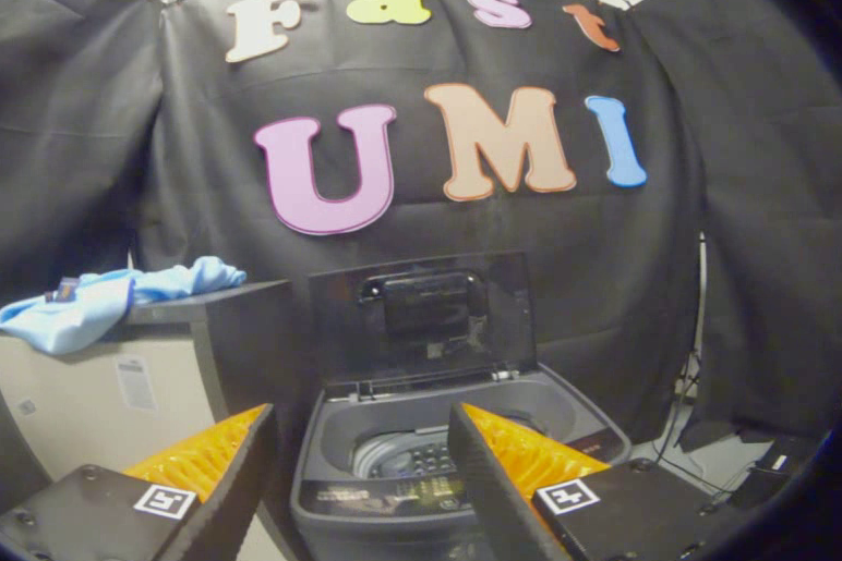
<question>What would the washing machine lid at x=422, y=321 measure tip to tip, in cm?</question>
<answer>Roughly 34.2 centimeters</answer>
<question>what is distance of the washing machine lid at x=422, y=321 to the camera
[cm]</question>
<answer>Roughly 53.1 centimeters</answer>
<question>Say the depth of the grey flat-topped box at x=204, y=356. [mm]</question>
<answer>Roughly 241 millimeters</answer>
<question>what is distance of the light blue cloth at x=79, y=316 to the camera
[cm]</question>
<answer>Roughly 21.3 centimeters</answer>
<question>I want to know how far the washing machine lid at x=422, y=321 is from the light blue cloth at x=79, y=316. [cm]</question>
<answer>Roughly 44.8 centimeters</answer>
